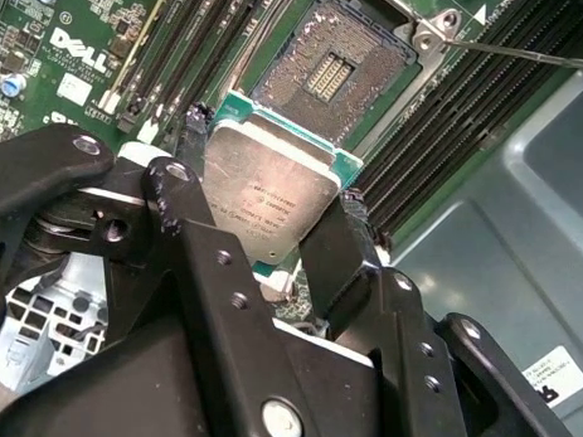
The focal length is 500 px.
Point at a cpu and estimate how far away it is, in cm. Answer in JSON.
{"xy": [271, 194], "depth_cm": 14.9}
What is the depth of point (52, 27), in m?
0.214
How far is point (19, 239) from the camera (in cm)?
9.4
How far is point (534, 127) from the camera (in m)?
0.231
